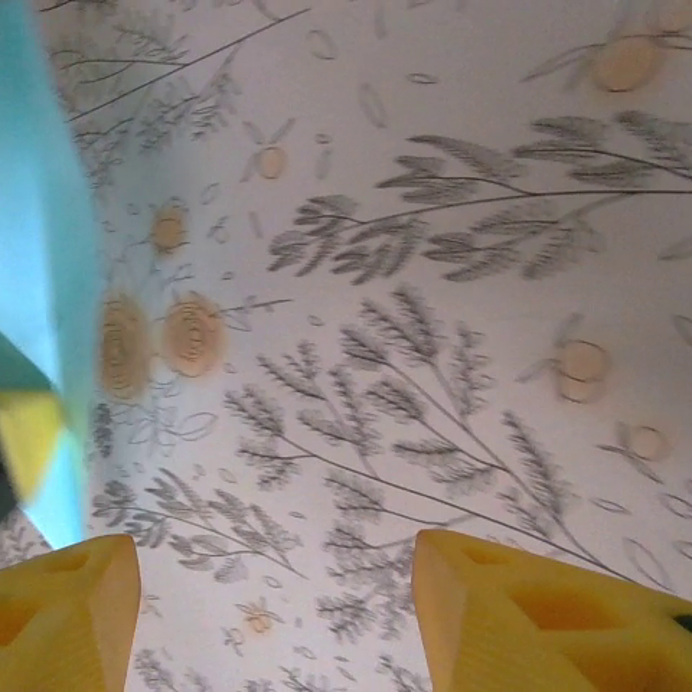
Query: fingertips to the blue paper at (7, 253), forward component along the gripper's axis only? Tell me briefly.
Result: Roughly 10.3 centimeters ahead of the tips.
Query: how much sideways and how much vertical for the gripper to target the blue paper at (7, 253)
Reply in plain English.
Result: 8.2 centimeters to the left and 2.4 centimeters up in the gripper frame.
